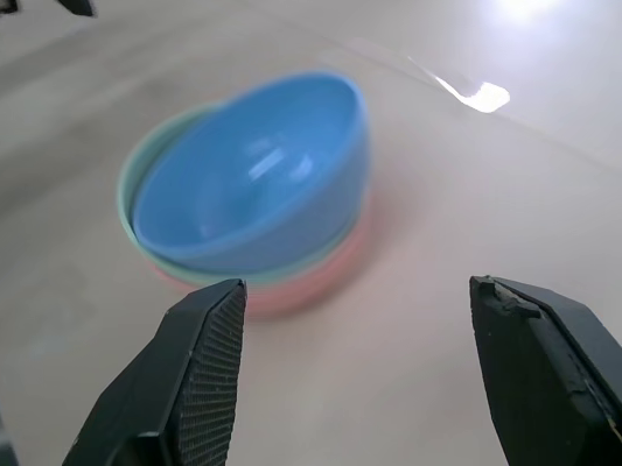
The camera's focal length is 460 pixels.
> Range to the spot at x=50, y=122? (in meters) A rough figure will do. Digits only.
0.46
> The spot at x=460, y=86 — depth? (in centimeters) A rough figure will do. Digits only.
41
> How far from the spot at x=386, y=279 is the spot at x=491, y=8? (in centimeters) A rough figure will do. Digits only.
37
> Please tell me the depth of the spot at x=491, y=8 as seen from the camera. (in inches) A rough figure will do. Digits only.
19
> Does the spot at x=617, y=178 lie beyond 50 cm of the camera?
No
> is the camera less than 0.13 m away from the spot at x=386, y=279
No
